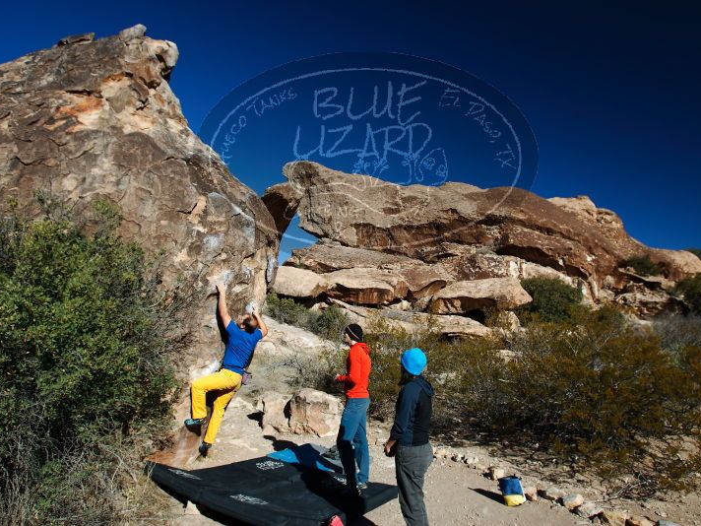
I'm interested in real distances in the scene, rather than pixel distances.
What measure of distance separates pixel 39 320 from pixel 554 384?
582 centimetres

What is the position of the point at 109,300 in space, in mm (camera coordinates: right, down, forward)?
(-1626, 257, 3132)

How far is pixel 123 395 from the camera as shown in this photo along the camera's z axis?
328cm

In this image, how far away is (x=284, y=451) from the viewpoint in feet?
16.6

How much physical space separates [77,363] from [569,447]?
18.8 ft

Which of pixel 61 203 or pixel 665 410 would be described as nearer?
pixel 61 203

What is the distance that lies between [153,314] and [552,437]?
16.7 ft

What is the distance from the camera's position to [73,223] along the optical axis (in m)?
3.80

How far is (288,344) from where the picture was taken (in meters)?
11.4

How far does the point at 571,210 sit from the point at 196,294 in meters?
28.1

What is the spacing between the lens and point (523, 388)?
21.5 feet

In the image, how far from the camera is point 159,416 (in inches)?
152

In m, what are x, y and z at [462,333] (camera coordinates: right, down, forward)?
(3.26, 2.05, 13.12)

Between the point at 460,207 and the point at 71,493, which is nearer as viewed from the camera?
the point at 71,493

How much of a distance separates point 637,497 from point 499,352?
440 centimetres

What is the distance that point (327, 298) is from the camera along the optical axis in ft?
53.9

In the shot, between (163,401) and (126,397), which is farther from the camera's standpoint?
(163,401)

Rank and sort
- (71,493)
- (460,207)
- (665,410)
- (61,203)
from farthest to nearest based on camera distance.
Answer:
(460,207), (665,410), (61,203), (71,493)

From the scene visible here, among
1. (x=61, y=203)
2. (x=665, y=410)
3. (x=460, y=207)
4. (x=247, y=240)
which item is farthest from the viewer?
(x=460, y=207)

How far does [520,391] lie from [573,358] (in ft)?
3.09

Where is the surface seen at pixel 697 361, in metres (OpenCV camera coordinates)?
(5.45, 1.55, 6.94)

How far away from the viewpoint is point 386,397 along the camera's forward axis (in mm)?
7339

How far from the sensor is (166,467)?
398 centimetres
